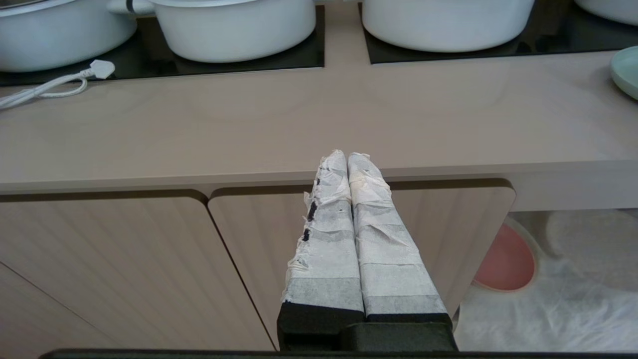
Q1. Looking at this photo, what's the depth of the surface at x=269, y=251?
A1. 19 inches.

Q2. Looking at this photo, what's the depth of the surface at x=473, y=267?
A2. 20 inches.

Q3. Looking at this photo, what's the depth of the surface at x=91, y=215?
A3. 17 inches.

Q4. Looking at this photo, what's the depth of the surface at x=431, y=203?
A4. 16 inches.

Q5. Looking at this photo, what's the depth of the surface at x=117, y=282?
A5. 22 inches.

